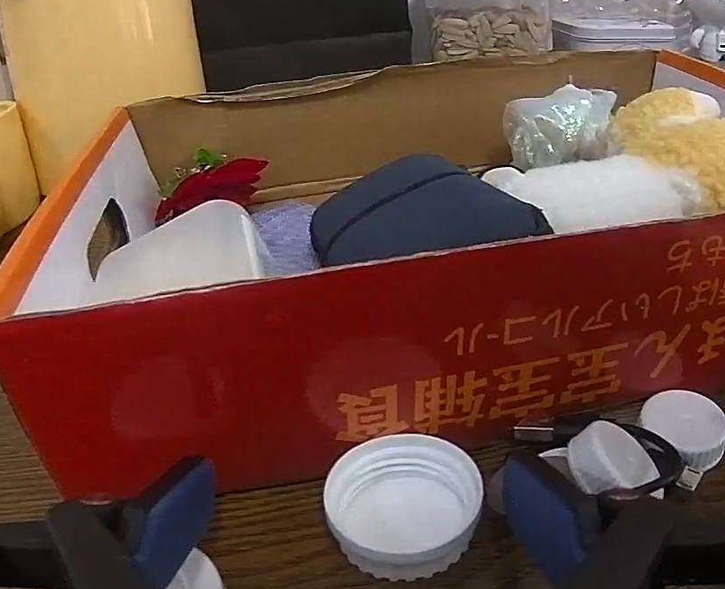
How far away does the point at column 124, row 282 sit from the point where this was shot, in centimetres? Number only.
21.3
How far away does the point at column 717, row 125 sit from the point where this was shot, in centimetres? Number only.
22.4
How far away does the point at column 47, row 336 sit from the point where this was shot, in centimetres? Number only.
14.7
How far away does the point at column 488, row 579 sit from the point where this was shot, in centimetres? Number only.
15.5
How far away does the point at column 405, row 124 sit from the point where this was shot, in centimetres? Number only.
37.1
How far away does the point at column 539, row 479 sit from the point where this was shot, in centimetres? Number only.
11.4
